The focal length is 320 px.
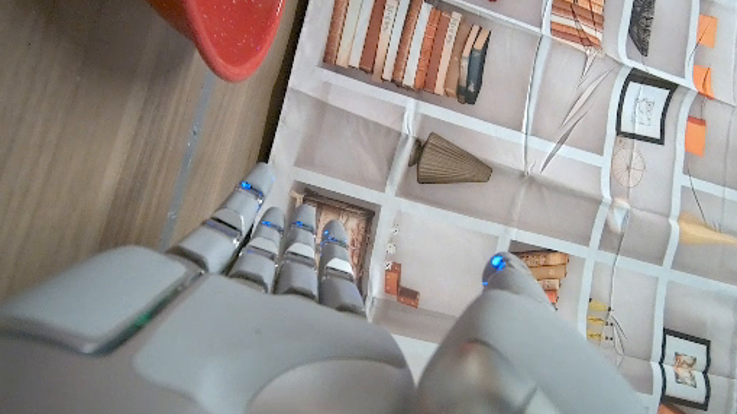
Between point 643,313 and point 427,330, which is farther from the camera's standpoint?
point 643,313

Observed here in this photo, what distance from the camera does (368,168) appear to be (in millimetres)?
495

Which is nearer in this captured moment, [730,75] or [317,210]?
[317,210]

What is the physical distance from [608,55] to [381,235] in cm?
48.6

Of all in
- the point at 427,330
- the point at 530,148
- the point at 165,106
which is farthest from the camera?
the point at 530,148

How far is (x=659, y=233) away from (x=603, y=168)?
14.2 centimetres

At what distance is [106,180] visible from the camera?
16.2cm

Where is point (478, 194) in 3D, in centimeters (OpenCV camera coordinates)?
(17.7, -1.8, 52.3)

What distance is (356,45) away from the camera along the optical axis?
1.632 ft

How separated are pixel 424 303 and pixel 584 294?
0.902ft

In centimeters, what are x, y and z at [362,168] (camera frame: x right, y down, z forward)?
(-1.0, -5.4, 49.3)

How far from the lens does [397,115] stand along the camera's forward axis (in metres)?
0.49

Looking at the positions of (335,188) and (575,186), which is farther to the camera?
(575,186)

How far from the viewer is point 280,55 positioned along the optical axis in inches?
17.87

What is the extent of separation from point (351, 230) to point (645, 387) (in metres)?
0.53

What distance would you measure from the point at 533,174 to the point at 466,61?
20.0 centimetres

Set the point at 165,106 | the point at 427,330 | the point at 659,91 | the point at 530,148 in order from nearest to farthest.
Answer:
the point at 165,106
the point at 427,330
the point at 530,148
the point at 659,91

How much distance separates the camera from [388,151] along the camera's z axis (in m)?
0.49

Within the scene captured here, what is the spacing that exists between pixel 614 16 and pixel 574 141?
22.9cm

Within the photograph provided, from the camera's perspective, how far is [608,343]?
0.53 m

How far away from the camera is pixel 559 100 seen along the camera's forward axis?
55.4 centimetres

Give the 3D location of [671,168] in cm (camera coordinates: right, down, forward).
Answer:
(52.8, -6.1, 57.8)

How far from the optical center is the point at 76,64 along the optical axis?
0.13 metres
